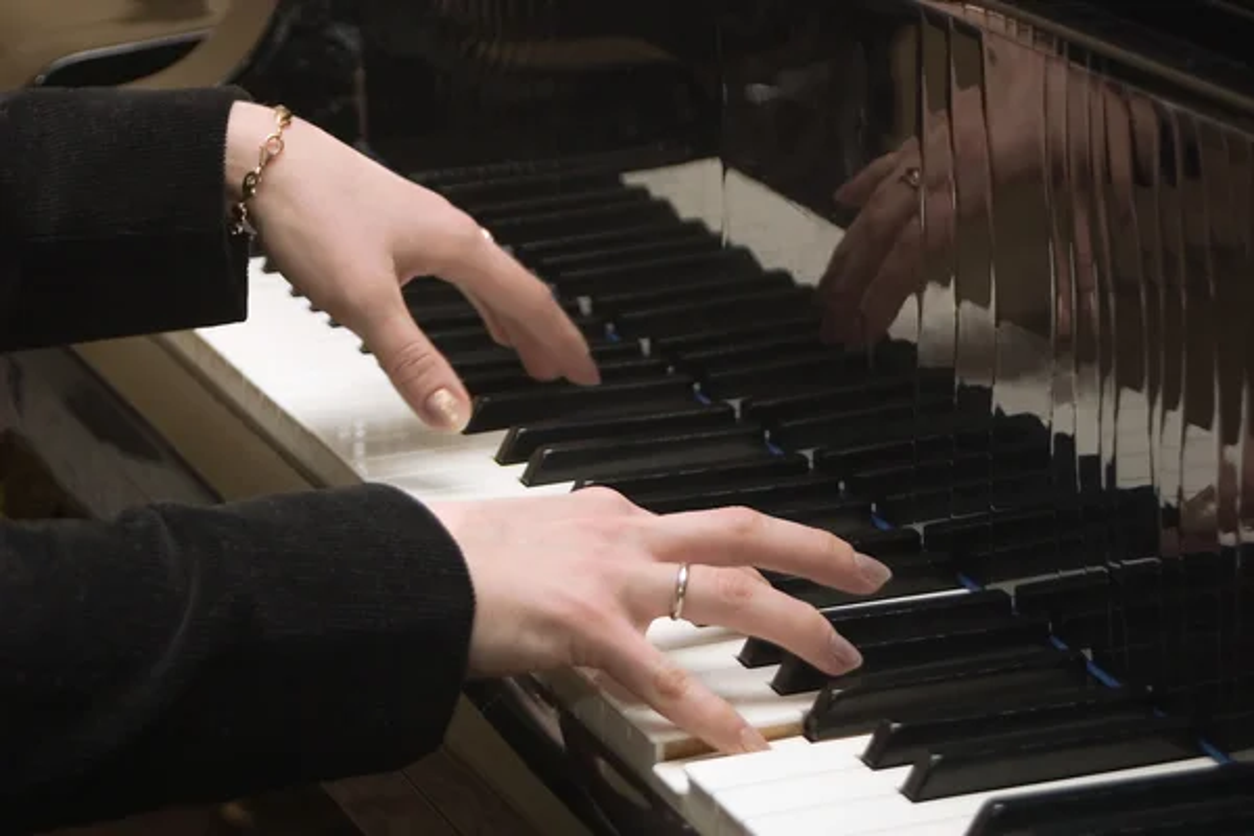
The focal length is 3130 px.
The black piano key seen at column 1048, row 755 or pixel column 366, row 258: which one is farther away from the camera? Pixel column 366, row 258.
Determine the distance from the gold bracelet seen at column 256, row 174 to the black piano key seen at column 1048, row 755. Roughly 39.4 centimeters.
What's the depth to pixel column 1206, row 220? Roughly 87.9 centimeters.
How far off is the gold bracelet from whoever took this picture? Roughly 114.2 centimeters.
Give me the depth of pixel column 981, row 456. Roughly 99.9 centimeters.
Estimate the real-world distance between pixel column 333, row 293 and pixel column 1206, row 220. Roughly 35.7 centimeters.
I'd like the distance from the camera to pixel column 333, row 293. Roughly 111.5 centimeters.
